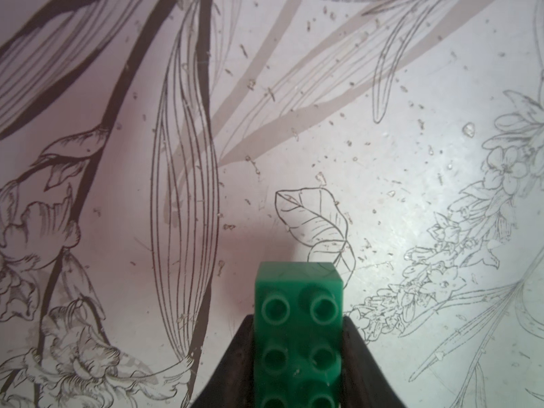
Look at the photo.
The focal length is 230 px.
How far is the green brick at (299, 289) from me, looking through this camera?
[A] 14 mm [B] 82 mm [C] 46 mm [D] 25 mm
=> [B]
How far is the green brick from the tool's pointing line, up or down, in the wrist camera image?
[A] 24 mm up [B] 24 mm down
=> [A]
